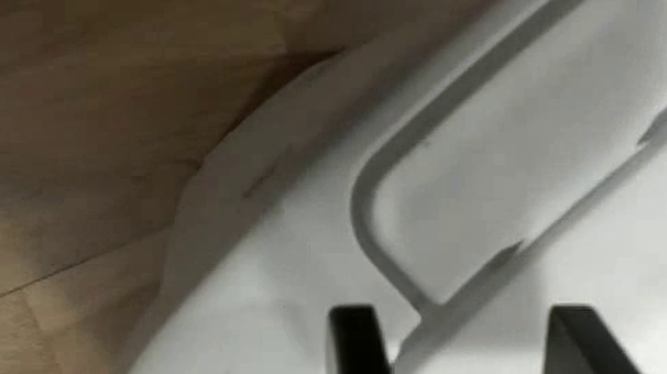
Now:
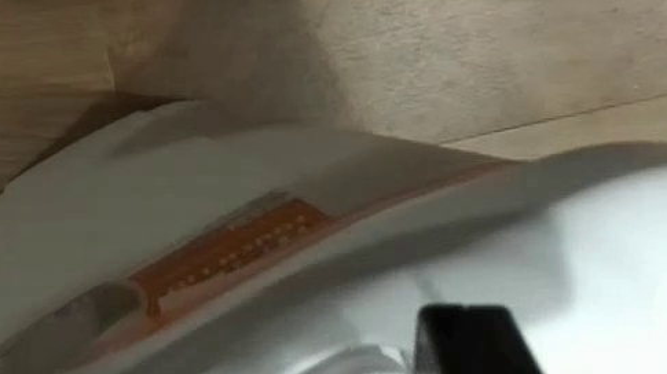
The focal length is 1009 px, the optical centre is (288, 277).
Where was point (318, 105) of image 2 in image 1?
hidden
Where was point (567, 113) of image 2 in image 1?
out of view
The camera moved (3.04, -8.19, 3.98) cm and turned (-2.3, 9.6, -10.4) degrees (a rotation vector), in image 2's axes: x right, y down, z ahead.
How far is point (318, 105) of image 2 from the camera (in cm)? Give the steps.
Same point in image 1: hidden, so can't triangulate
Depth by eye ≈ 79.8 cm
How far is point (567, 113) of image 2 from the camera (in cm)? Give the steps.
Same point in image 1: out of view, so can't triangulate
Depth by eye ≈ 85.0 cm
